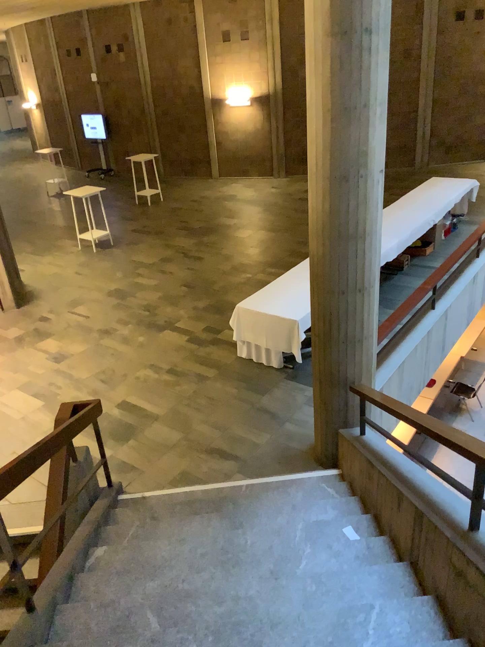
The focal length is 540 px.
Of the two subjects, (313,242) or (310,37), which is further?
(313,242)

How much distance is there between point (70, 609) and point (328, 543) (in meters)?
1.52

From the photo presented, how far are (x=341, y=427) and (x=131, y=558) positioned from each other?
6.53 feet

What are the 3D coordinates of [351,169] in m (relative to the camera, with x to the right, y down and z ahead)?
(0.74, -0.99, 3.63)

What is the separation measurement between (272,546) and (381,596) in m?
0.81

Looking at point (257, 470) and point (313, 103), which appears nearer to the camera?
point (313, 103)

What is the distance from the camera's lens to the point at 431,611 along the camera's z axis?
256cm

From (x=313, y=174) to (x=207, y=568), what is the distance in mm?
2599

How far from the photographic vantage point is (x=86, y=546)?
3619 millimetres

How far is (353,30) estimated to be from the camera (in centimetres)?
325

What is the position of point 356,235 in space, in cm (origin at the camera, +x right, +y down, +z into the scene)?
(81, -57, 380)

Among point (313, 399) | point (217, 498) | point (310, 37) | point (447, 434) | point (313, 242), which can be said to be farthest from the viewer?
point (313, 399)

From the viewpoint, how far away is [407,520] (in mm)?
2908

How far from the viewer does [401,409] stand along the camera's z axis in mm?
3098

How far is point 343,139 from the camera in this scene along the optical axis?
3.55m

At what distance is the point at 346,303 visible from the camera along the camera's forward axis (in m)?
4.08

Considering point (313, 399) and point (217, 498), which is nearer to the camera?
point (217, 498)

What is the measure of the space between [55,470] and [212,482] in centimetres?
152

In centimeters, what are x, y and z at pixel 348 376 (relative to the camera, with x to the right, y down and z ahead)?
(87, 49, 437)

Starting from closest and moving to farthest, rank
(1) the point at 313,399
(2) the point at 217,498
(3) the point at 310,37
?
(3) the point at 310,37, (2) the point at 217,498, (1) the point at 313,399

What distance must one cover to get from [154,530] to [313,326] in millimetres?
1925

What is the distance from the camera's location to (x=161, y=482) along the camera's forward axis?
4.74 meters

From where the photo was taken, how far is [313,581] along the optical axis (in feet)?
9.40
